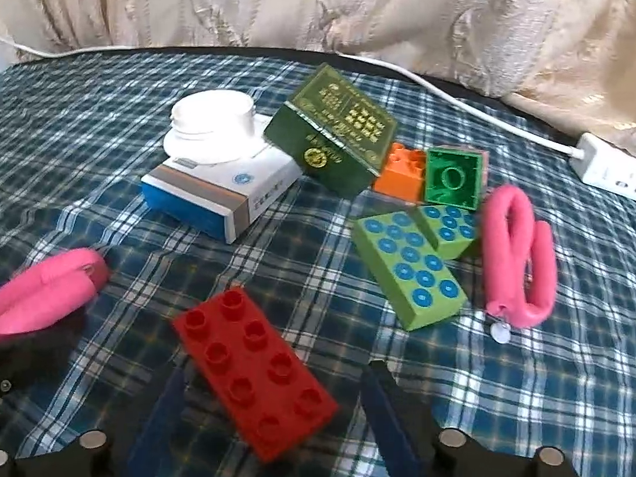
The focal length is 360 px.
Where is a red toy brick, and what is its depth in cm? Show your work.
Location: (274, 402)
Opposite edges: (218, 397), (285, 343)
Size in the image = √((285 − 218)² + (397 − 343)²) = 86 px
Actual size ≈ 3.0 cm
Depth = focal length × actual size ÷ size in the image = 360 × 3.0 ÷ 86 = 12.6 cm
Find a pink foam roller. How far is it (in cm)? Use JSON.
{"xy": [513, 239], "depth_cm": 15.7}
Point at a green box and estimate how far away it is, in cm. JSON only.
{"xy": [338, 136], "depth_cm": 17.9}
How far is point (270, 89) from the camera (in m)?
0.306
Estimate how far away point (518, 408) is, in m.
0.126
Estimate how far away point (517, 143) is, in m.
0.274
